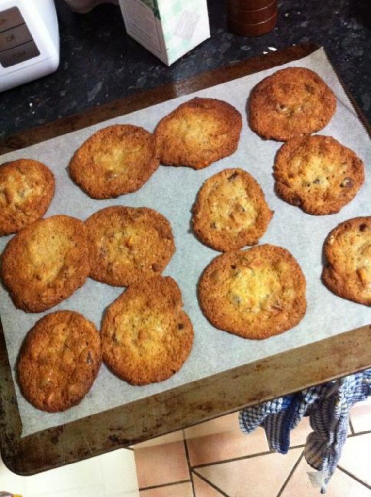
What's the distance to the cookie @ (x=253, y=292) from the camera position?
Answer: 26.5 in
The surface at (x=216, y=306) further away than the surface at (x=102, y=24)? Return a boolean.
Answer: false
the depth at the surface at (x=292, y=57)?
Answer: 29.5 in
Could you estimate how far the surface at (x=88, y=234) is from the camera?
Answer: 27.9 in
